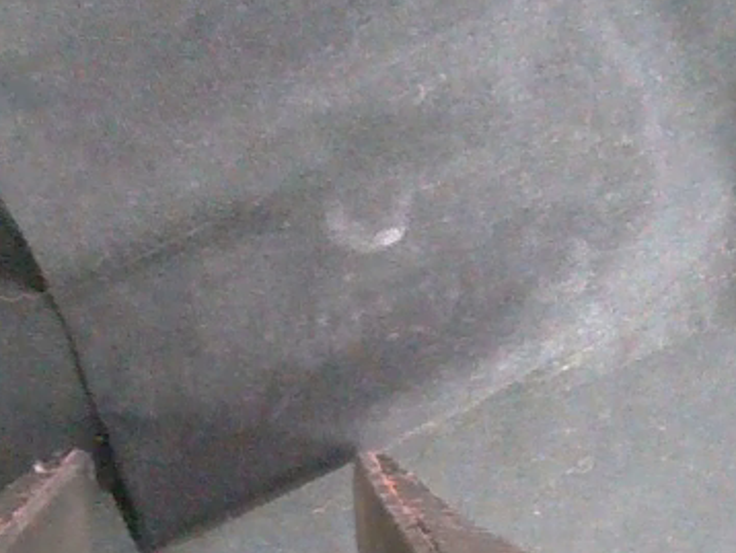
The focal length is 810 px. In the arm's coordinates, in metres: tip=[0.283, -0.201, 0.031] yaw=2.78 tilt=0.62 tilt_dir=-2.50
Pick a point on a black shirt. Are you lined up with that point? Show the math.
Black shirt: at (414, 124)
Where the gripper would land if it went straight down: (200, 439)
Gap right in the picture ~ 0.044 m
Gap up in the picture ~ 0.058 m
Picture right, in the arm's axes = (cos(yaw), sin(yaw)) = (cos(2.78), sin(2.78)) = (-0.935, 0.354)
Picture up, in the arm's axes = (-sin(yaw), cos(yaw)) = (-0.354, -0.935)
Move = gap right * picture right + gap up * picture up = 0.044 * (-0.935, 0.354) + 0.058 * (-0.354, -0.935) = (-0.062, -0.039) m
Goal = tip + move = (0.283, -0.201) + (-0.062, -0.039) = (0.221, -0.240) m
Length of the move = sqrt((-0.062)**2 + (-0.039)**2) = 0.073 m
Lined up (within 0.02 m)? 0.073 >= 0.02, so no
